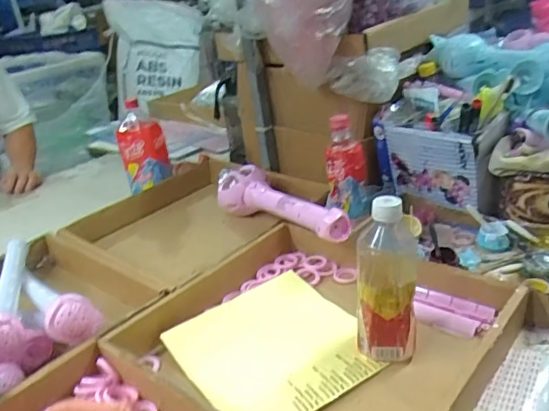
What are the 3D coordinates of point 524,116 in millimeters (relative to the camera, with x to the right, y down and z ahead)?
(384, -137, 768)

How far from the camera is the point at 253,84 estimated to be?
0.92 m

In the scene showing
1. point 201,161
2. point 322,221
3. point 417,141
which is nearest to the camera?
point 322,221

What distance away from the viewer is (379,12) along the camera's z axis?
0.86 metres

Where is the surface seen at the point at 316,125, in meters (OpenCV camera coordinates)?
(0.075, -0.144, 0.899)

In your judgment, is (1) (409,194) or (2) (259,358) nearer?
(2) (259,358)

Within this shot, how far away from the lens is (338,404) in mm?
517

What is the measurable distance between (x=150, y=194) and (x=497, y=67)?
0.67 meters

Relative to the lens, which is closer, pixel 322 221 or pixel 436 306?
pixel 436 306

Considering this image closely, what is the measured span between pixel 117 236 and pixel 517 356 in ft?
2.18

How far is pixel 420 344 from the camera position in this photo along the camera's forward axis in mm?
586

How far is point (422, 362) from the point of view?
55.7cm

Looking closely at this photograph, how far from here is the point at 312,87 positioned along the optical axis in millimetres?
826

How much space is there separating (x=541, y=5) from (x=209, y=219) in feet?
3.78

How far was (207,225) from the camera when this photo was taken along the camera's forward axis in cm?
97.6

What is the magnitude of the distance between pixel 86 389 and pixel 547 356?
51.0cm

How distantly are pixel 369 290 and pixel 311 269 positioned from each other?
0.23 meters

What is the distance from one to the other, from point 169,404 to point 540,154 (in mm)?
601

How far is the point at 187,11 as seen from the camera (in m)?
1.95

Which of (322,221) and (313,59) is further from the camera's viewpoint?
(313,59)

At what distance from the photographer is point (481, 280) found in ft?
2.06

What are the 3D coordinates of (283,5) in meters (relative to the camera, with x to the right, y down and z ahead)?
(0.014, -0.296, 0.746)

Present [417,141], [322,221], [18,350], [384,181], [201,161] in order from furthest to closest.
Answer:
1. [201,161]
2. [384,181]
3. [417,141]
4. [322,221]
5. [18,350]
